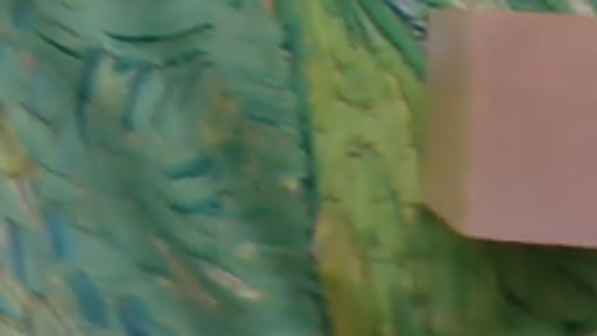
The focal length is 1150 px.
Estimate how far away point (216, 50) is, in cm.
34.7
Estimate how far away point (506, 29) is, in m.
0.29
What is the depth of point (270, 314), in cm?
34.9
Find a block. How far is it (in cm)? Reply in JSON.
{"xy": [562, 91], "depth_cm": 29.2}
